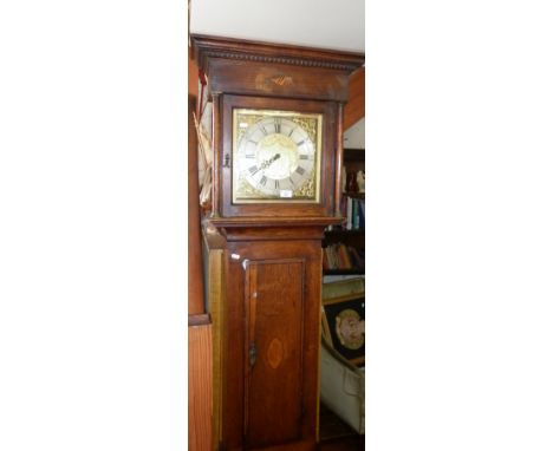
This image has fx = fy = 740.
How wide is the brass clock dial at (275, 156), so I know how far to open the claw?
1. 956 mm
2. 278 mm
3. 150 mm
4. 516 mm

2. 278 mm

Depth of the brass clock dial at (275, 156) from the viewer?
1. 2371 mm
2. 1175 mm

1. 2371 mm

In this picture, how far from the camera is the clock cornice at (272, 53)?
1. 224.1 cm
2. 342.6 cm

1. 224.1 cm

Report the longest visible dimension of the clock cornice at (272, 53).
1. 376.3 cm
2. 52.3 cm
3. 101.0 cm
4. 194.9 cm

2. 52.3 cm

